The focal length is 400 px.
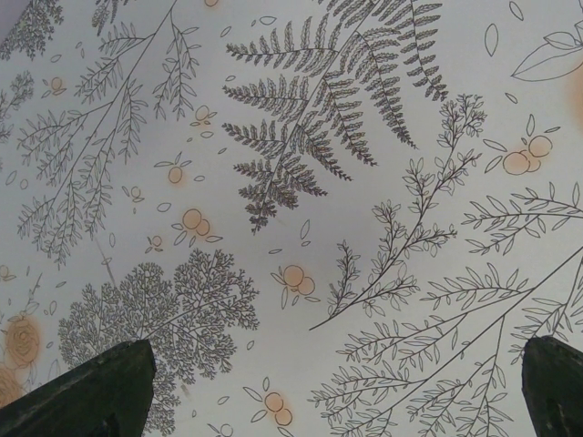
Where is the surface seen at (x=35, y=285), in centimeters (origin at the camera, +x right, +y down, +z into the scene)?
(-15.0, 3.9, 24.5)

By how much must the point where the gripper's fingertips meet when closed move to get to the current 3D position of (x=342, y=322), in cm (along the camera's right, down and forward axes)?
(1.2, 1.2, 7.9)

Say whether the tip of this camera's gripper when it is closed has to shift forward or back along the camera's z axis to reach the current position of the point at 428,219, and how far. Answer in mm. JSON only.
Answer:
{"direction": "forward", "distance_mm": 63}

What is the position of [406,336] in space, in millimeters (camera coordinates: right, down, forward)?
(49, 50, 163)

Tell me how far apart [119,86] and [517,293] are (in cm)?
21.7

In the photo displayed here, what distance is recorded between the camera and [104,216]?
0.733ft

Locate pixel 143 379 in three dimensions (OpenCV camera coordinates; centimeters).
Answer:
(-3.4, 3.7, 9.4)

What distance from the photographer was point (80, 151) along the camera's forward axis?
0.229m

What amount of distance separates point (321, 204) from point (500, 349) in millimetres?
94

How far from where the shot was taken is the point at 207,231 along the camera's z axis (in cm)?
19.9

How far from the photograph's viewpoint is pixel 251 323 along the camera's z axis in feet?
0.625

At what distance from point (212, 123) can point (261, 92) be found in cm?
2.9

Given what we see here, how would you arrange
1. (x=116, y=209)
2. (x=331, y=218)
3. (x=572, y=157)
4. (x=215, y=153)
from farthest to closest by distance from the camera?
(x=116, y=209)
(x=215, y=153)
(x=331, y=218)
(x=572, y=157)

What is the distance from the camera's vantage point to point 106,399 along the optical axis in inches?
3.12

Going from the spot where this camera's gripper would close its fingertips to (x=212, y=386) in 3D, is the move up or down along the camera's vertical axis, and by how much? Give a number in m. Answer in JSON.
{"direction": "down", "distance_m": 0.049}

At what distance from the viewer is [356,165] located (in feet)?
0.555

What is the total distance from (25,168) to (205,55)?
134 mm

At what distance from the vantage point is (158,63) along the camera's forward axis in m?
0.208

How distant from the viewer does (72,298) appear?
0.234 meters

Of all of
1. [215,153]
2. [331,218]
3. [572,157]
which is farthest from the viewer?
[215,153]

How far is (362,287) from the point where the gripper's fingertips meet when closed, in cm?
7.8

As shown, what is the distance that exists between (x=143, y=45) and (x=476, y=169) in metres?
0.176

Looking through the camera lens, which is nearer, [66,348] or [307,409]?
[307,409]

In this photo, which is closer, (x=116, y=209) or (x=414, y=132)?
(x=414, y=132)

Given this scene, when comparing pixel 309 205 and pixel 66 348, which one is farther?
pixel 66 348

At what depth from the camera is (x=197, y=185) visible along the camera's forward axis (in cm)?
20.0

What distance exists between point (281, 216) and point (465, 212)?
0.265 ft
